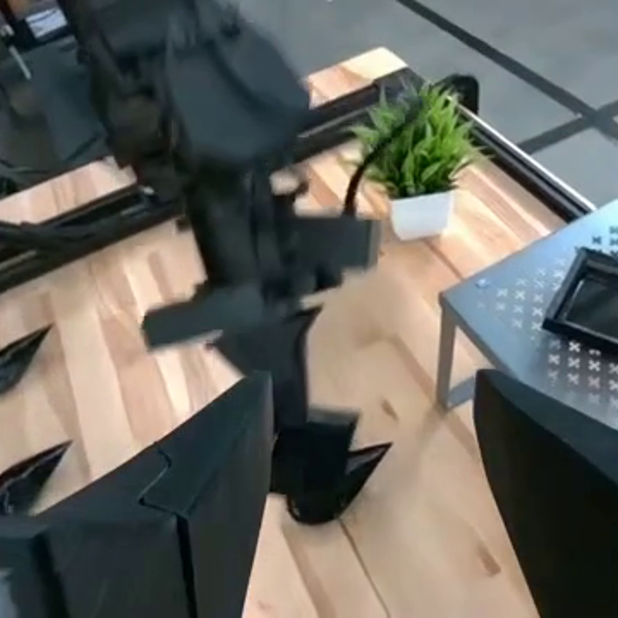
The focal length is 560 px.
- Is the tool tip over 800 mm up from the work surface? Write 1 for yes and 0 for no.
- 0.
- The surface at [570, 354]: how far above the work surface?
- 154 mm.
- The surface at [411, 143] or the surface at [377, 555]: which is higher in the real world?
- The surface at [411, 143].
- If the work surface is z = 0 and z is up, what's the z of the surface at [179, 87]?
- 326 mm.
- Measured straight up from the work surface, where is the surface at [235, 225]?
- 243 mm.
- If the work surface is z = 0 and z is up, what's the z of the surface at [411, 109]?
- 148 mm.
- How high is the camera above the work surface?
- 450 mm.
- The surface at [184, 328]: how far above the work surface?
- 243 mm.
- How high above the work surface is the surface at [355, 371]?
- 0 mm.
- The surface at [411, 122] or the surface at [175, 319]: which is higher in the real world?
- The surface at [175, 319].
